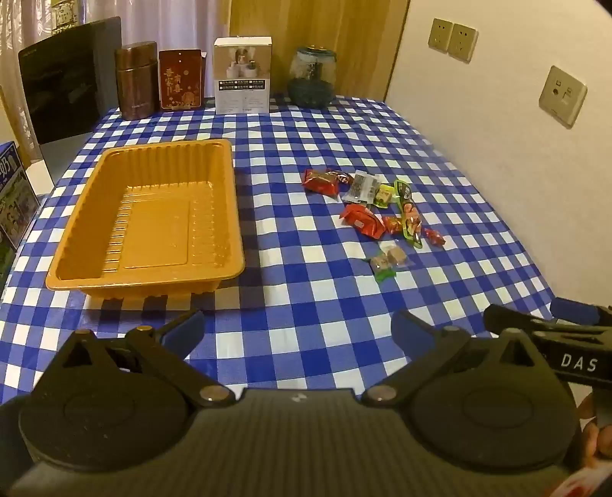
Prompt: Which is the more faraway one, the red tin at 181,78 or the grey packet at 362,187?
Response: the red tin

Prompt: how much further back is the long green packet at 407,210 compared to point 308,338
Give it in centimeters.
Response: 11.7 centimetres

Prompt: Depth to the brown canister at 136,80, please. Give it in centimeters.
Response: 52.6 centimetres

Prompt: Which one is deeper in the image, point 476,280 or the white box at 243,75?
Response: the white box at 243,75

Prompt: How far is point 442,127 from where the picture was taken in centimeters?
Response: 61.9 centimetres

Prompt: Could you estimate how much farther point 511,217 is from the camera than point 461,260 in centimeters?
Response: 7.1 centimetres

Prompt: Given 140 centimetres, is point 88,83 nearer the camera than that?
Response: yep

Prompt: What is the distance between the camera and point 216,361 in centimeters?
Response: 25.4 centimetres

